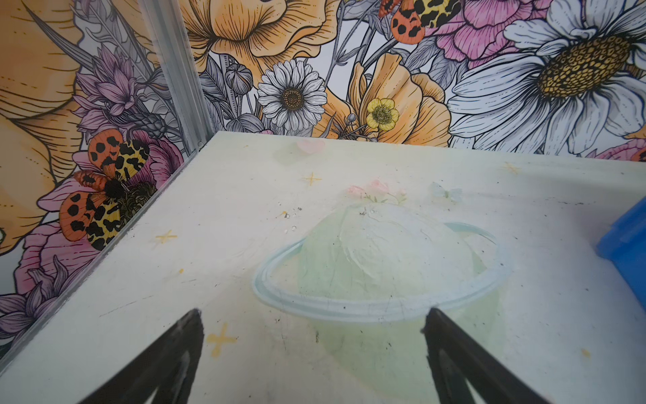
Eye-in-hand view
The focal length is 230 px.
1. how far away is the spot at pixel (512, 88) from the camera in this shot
36.8 cm
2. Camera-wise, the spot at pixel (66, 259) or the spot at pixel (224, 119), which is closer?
the spot at pixel (66, 259)
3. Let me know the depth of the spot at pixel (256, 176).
34.8 cm
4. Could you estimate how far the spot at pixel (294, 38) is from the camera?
36.9 cm
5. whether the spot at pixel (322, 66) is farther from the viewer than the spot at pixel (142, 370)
yes
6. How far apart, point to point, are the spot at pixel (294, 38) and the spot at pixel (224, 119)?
20.5 cm
